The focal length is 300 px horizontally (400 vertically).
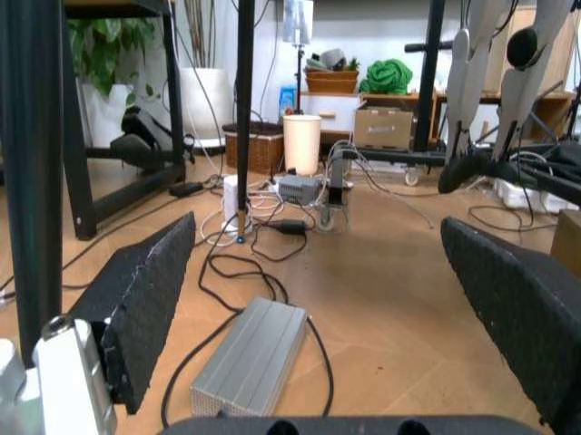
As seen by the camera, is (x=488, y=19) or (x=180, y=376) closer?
(x=180, y=376)

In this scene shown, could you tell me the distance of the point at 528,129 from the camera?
199.3cm

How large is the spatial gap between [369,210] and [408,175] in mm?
507

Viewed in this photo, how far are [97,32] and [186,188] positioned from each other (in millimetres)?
1351

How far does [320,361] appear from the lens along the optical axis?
61.7 cm

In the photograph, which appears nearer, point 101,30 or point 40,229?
point 40,229

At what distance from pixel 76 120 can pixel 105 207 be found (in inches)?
10.57

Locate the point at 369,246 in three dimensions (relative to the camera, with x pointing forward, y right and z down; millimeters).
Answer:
(1064, 290, 69)

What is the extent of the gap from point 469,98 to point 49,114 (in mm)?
1072

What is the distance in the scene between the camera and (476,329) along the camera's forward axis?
0.71 metres

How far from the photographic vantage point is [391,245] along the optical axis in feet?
3.53

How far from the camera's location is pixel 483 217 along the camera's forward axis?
131.0 centimetres

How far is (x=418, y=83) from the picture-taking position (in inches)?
89.16

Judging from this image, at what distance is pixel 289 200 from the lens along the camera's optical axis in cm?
142.2

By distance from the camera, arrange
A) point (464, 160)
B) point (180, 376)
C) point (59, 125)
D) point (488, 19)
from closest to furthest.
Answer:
1. point (59, 125)
2. point (180, 376)
3. point (488, 19)
4. point (464, 160)

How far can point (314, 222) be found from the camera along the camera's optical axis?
118.1 centimetres

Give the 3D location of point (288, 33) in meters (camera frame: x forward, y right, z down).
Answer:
(1.903, -0.010, -0.914)

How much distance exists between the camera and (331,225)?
1.14m

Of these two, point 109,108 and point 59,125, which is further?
point 109,108

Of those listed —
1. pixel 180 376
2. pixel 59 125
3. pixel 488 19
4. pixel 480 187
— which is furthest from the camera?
pixel 480 187

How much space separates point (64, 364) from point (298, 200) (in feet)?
4.42

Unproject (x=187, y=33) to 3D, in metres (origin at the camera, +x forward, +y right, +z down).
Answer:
(2.545, -0.894, -1.228)

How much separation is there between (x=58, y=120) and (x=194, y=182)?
1333mm
